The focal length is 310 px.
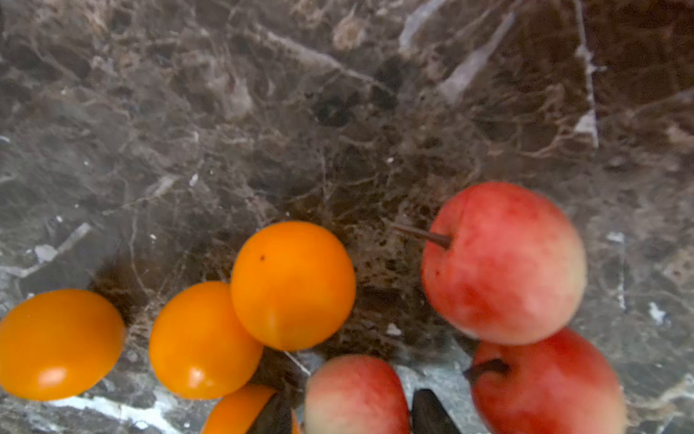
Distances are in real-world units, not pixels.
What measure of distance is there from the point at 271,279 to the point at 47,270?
10.6 cm

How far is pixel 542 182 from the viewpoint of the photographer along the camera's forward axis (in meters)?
0.09

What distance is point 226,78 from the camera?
91mm

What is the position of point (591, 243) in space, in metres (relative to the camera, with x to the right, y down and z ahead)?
(0.071, 0.007, 0.088)

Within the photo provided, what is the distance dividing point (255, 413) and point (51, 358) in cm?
6.3

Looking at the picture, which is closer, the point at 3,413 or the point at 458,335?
the point at 458,335

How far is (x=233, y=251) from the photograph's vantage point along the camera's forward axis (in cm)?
10.5

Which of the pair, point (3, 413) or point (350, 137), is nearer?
point (350, 137)

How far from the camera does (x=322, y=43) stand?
0.281 ft

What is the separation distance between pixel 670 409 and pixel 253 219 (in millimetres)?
149

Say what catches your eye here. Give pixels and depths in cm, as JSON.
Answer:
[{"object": "pale pink fruit", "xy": [357, 423], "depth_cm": 7.8}]

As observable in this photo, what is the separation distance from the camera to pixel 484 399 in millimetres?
81

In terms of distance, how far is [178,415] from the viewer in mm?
128

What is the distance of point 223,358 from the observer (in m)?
0.09

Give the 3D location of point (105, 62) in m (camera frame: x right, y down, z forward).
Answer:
(-0.072, -0.043, 0.095)

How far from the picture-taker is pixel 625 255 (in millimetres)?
88

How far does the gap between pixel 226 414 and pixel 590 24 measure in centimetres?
14.2
